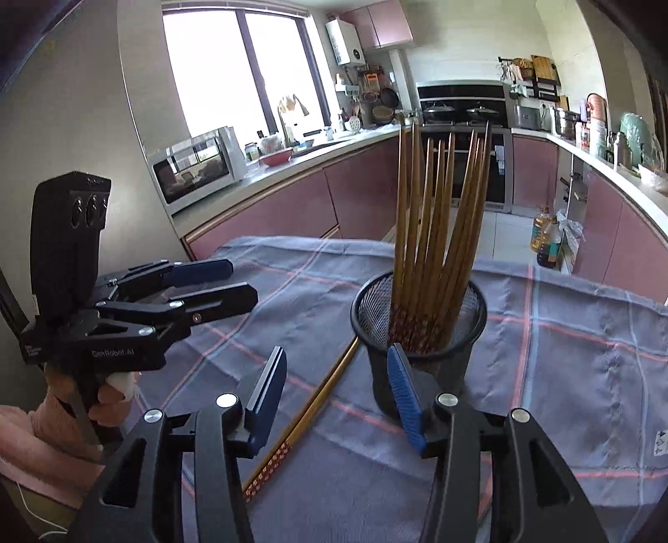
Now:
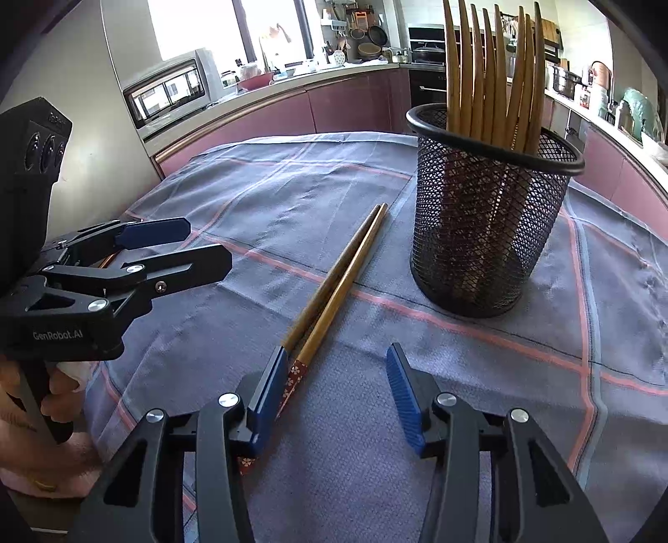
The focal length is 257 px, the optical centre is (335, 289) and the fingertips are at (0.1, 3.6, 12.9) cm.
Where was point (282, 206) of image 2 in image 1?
[289, 322]
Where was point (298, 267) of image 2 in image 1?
[297, 379]
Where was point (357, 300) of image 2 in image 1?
[331, 406]
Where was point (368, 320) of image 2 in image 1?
[337, 420]
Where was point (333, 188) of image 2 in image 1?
[329, 307]
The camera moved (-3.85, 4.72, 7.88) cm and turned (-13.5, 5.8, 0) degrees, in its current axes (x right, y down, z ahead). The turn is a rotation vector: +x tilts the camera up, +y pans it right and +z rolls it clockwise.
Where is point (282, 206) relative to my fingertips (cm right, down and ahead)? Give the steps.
In image 1: (289, 322)
Lens distortion: too large to triangulate
Depth ≈ 23.3 cm
Right of the camera ≈ -5.1 cm
Down from the camera ≈ -7.9 cm
From the fingertips = (right, down, depth) - fingertips = (-5.1, -7.9, 23.3) - (0.1, 3.6, 12.9) = (-5.2, -11.5, 10.4) cm
Between the fingers? no
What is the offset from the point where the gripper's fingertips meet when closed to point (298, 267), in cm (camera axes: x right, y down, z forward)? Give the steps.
In image 1: (297, 379)
Lens distortion: too large to triangulate
Depth ≈ 17.8 cm
Right of the camera = (x - centre x) * depth / focal length = (298 - 335) * 17.8 / 257 = -2.6 cm
Down from the camera = (y - centre y) * depth / focal length = (267 - 289) * 17.8 / 257 = -1.5 cm
From the fingertips = (right, down, depth) - fingertips = (-2.6, -1.5, 17.8) - (0.1, 3.6, 12.9) = (-2.7, -5.1, 4.9) cm
Between the fingers? no
